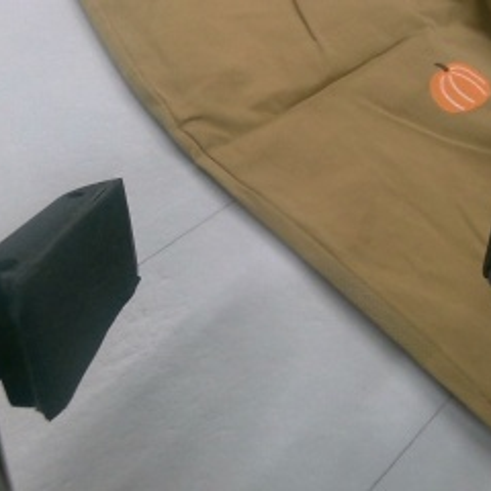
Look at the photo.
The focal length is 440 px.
in this photo, which way does the pumpkin have to slide to end up at the tan cloth @ column 285, row 86: right or left? Answer: Left.
Assess: is the pumpkin too wide for a finger spread of 1.6 inches? (Y/N) Answer: N.
